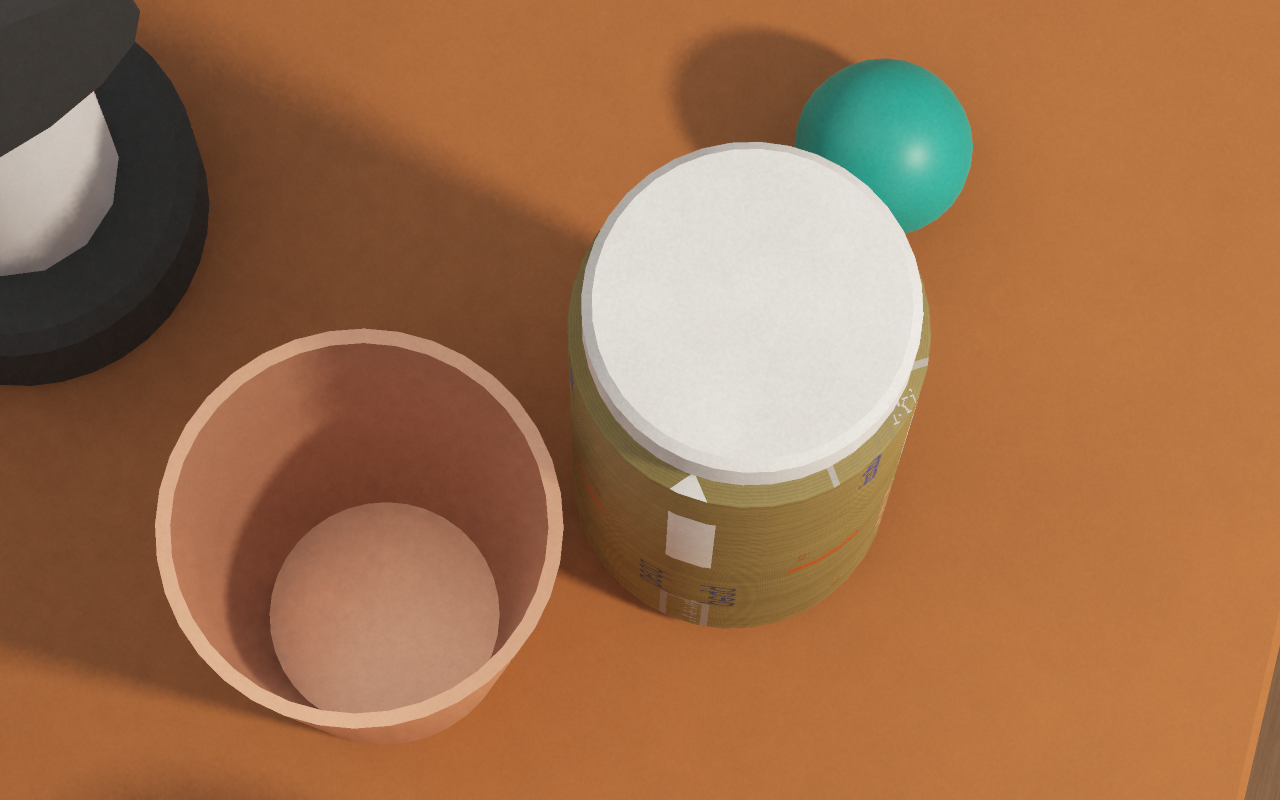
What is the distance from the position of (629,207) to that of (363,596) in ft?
0.55

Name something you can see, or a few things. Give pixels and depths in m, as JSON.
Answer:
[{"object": "cup", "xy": [360, 533], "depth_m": 0.926}, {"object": "jar", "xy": [742, 381], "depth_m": 0.781}]

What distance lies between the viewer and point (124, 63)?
919mm

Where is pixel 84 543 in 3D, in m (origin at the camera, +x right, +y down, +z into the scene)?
(-0.124, 0.032, 0.929)

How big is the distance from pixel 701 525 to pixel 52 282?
0.17 metres

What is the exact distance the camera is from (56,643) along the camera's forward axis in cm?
92.4

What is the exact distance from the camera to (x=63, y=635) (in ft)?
3.03

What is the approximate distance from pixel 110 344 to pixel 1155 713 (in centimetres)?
24.5

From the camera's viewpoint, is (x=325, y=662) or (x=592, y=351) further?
(x=325, y=662)

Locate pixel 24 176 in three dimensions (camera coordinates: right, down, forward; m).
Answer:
(-0.125, -0.045, 0.848)

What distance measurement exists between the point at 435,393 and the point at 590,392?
66 millimetres

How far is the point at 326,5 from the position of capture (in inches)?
37.77

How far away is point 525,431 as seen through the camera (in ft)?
2.74

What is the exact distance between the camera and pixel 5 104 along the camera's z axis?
0.78 metres

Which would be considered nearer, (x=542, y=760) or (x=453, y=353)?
(x=453, y=353)

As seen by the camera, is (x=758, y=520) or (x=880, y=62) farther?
(x=880, y=62)

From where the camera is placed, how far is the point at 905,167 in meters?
0.91

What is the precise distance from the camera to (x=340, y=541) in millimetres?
926
